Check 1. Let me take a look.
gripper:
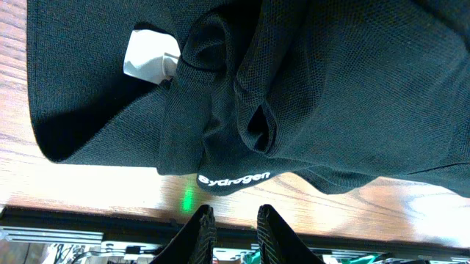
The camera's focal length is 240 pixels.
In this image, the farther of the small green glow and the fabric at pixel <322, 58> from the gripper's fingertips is the small green glow.
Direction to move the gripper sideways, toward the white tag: left.
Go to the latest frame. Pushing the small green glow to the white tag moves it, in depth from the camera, closer
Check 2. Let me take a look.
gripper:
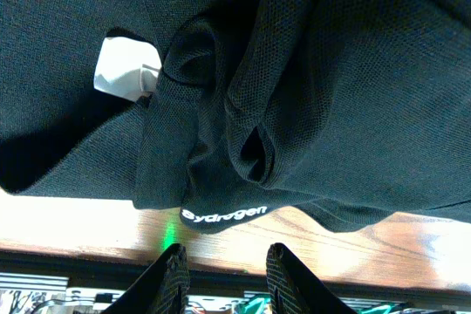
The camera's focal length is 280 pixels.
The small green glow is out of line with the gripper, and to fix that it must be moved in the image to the right.
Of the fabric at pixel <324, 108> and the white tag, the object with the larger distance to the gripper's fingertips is the white tag.
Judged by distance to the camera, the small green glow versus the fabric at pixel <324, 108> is farther.
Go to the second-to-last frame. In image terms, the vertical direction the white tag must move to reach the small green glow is down.
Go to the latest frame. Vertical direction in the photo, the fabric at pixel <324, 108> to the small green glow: down.
